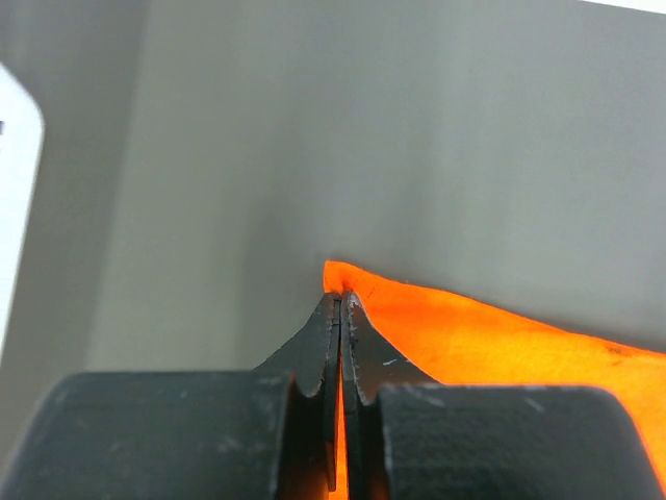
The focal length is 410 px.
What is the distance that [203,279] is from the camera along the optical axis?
0.151 metres

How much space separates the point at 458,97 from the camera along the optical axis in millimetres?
151

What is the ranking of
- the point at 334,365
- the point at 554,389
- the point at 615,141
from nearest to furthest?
1. the point at 554,389
2. the point at 334,365
3. the point at 615,141

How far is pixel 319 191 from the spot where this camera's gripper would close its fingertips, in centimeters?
4.2

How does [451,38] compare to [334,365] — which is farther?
[451,38]

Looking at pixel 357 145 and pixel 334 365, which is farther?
pixel 357 145

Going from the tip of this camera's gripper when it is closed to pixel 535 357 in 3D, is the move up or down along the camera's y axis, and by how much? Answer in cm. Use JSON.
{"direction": "down", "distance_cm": 1.9}

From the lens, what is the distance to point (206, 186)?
0.151m

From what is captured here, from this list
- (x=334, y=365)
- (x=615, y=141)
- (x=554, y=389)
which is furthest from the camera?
(x=615, y=141)

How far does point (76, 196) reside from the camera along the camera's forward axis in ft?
0.497

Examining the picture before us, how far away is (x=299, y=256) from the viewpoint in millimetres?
151

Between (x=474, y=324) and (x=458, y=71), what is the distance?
9.3 cm

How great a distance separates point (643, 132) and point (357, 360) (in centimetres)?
14.5

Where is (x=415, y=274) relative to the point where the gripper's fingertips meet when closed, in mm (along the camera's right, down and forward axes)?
(28, -10, 1)

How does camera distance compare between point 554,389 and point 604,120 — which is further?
point 604,120

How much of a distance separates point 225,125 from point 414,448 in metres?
0.144

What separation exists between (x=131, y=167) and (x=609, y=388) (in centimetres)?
19.2

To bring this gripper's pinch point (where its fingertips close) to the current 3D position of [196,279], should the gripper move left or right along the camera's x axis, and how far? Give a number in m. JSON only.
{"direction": "left", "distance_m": 0.054}

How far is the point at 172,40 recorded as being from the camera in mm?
152

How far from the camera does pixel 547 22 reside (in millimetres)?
151

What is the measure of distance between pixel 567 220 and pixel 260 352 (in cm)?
12.4

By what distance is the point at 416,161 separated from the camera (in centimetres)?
15.1

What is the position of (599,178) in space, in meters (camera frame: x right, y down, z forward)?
(0.098, -0.027, 0.150)

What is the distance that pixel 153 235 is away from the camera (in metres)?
0.151

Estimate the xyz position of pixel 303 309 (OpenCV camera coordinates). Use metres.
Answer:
(-0.013, 0.022, 0.151)

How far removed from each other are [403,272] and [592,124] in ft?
0.295

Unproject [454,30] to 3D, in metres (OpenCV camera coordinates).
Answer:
(0.043, -0.082, 0.151)
